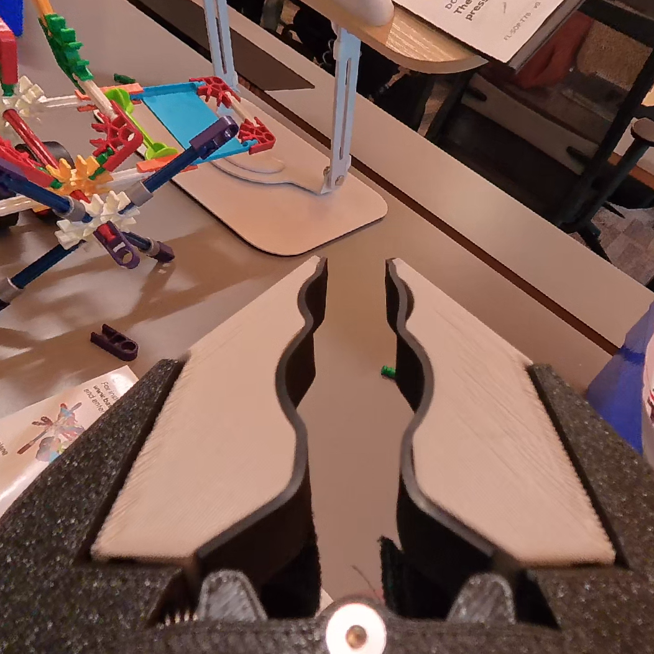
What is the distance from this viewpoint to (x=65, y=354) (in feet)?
0.838

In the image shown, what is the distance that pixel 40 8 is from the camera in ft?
0.792

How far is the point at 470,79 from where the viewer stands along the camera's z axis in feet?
4.453

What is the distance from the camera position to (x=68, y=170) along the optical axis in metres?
0.231

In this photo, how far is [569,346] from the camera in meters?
0.399

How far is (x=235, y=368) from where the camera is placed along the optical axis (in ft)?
0.310

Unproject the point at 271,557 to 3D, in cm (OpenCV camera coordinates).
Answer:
(-0.7, 3.3, 7.3)

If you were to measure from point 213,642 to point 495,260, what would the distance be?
45.7cm

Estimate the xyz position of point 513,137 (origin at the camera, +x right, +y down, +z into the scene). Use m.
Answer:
(0.524, -0.529, 1.349)

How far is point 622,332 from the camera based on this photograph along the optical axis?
44.1 centimetres

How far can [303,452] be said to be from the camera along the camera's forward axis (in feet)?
0.255

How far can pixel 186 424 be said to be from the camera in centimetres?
8.3

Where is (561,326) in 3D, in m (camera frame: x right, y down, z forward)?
(0.204, -0.001, 0.418)

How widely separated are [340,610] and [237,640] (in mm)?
12
